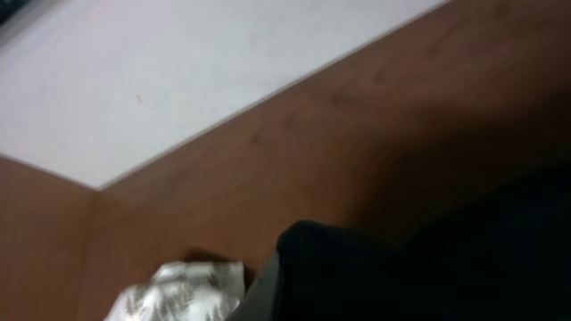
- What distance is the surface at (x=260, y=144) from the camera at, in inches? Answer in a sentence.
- The depth of the surface at (x=260, y=144) is 24.8 in.
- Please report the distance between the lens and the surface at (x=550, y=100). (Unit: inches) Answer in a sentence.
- Relative to the camera, the surface at (x=550, y=100) sits at a depth of 16.6 in.
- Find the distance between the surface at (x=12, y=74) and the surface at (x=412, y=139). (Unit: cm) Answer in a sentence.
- The real-world distance between the surface at (x=12, y=74) and the surface at (x=412, y=139) is approximately 71.4 cm.
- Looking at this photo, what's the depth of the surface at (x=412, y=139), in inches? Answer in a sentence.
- The z-distance from the camera to the surface at (x=412, y=139) is 19.1 in.
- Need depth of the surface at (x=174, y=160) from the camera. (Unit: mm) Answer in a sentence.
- The depth of the surface at (x=174, y=160) is 732 mm.
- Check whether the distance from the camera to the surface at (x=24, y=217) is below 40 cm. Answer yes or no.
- No
